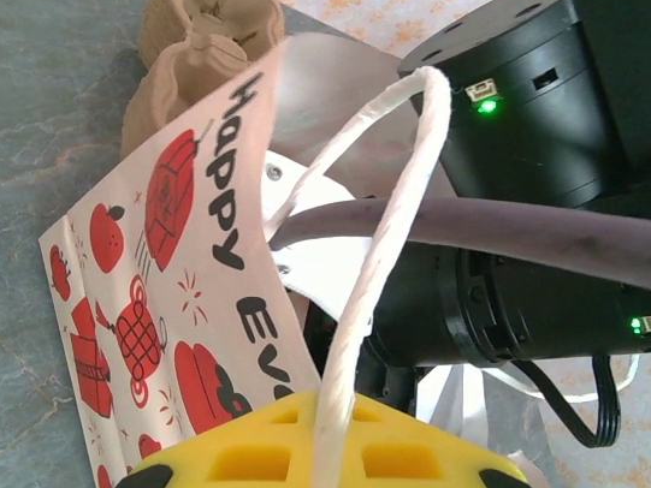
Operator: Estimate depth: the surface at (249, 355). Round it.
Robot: That's 0.14 m.
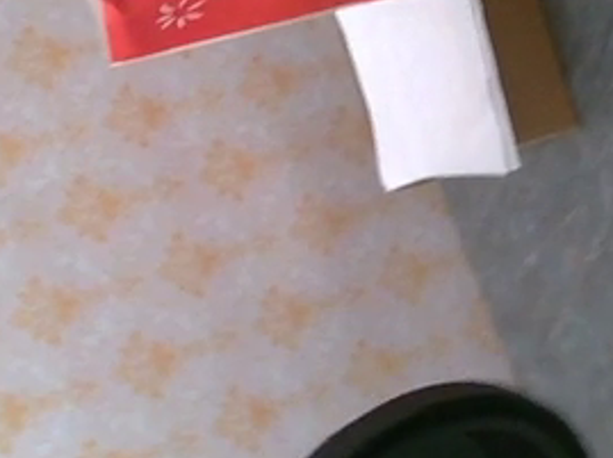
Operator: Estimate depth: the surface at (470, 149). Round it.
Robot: That's 0.55 m.
